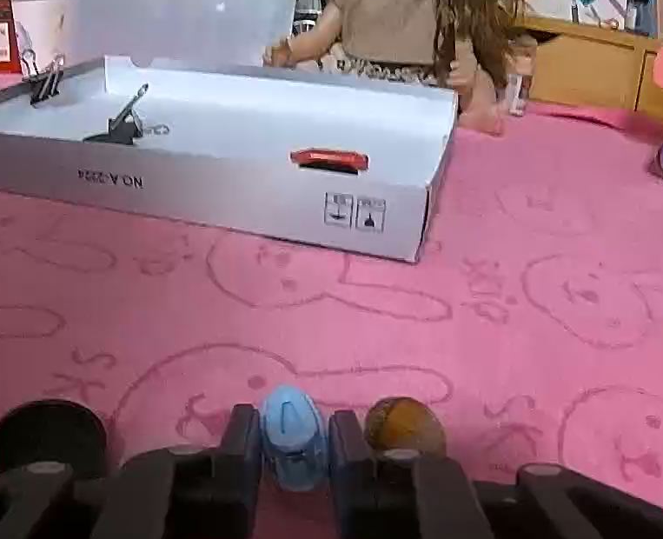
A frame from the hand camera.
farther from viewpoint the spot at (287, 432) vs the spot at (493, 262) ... spot at (493, 262)
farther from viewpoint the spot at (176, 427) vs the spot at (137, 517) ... spot at (176, 427)
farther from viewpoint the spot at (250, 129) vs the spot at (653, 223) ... spot at (250, 129)
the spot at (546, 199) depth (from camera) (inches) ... 15.0
